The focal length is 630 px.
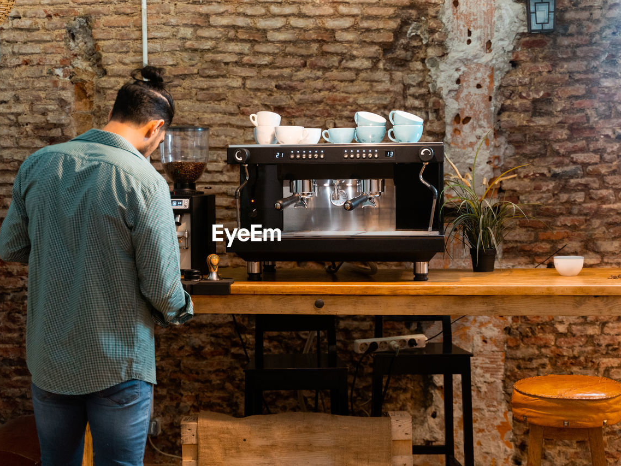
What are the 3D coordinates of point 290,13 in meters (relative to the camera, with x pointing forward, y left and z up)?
(2.97, 0.10, 1.03)

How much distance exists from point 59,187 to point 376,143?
1202 mm

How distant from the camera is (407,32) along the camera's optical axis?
296 cm

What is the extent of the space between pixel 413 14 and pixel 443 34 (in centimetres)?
17

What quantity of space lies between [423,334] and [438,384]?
259 millimetres

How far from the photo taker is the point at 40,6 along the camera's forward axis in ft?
9.75

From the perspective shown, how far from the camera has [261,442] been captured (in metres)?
2.34

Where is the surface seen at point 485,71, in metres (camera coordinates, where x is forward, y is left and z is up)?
(2.94, -0.81, 0.75)

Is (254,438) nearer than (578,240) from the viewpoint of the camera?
Yes

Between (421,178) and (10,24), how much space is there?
2095 millimetres

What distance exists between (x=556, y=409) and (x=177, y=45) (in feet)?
7.44

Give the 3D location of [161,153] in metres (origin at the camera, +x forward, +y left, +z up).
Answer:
(2.57, 0.61, 0.33)

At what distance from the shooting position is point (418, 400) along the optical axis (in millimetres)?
3065

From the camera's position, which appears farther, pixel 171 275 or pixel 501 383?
pixel 501 383

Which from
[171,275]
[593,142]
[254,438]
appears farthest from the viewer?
[593,142]

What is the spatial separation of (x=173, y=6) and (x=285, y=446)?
2.05 m

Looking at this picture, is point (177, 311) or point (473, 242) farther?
point (473, 242)

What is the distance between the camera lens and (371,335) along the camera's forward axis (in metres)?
3.06

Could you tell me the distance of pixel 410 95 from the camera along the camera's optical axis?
9.77 ft

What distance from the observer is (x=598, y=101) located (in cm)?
290

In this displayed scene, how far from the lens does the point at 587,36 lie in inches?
114

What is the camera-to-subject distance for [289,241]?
2.36 m

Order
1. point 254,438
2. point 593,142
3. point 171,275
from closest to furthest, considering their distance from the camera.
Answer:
point 171,275 → point 254,438 → point 593,142
